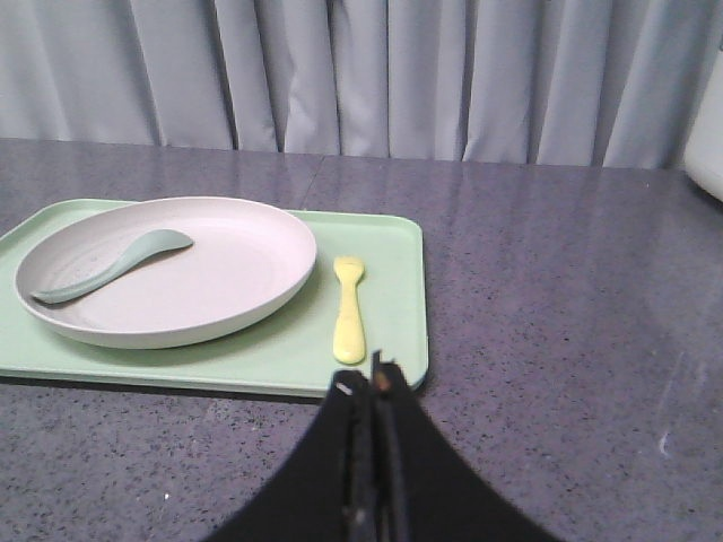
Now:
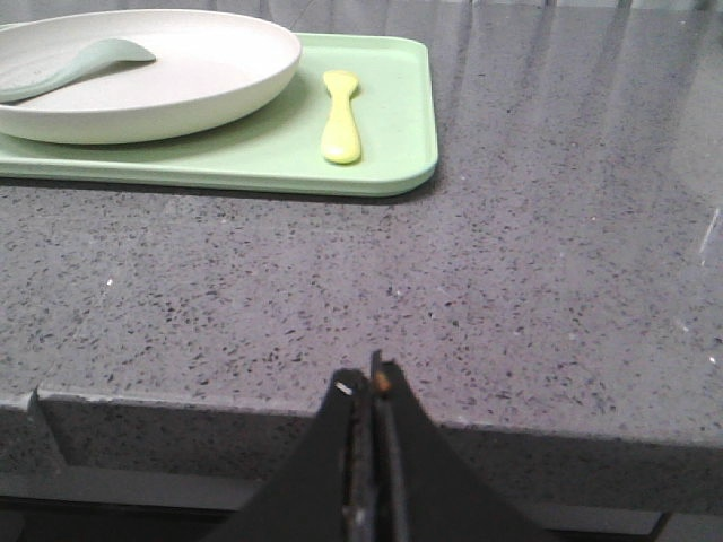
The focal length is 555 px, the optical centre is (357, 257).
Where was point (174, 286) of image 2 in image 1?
[216, 501]
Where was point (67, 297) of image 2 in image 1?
[133, 512]
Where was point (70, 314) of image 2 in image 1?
[137, 530]
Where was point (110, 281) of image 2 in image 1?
[166, 495]
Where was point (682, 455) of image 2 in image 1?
out of view
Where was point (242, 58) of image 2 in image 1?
[265, 241]
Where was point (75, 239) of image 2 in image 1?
[136, 449]
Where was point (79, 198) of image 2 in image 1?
[136, 402]
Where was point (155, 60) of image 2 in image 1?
[193, 244]
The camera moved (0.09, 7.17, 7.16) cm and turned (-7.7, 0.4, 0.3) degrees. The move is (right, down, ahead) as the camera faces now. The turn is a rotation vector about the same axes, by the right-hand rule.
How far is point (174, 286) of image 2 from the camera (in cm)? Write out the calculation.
Same point in image 1: (216, 501)
Lens distortion: small
Without the rotation = (216, 501) rotated by (7.7, -0.4, -0.3) degrees = (220, 418)
Shift in y = 418 − 286 = 132 px
Pixels from centre = 418 − 257 = 161 px
Depth = (focal length × move down − pixels from centre × move ahead) ÷ shift = (555 × 7.17 − 161 × 7.16) ÷ 132 = (3979.35 − 1152.76) ÷ 132 = 2826.59 ÷ 132 = 21.4 cm
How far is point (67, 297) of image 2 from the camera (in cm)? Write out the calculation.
Same point in image 1: (133, 512)
Lens distortion: small
Without the rotation = (133, 512) rotated by (7.7, -0.4, -0.3) degrees = (141, 428)
Shift in y = 428 − 297 = 131 px
Pixels from centre = 428 − 257 = 171 px
Depth = (focal length × move down − pixels from centre × move ahead) ÷ shift = (555 × 7.17 − 171 × 7.16) ÷ 131 = (3979.35 − 1224.36) ÷ 131 = 2754.99 ÷ 131 = 21.0 cm
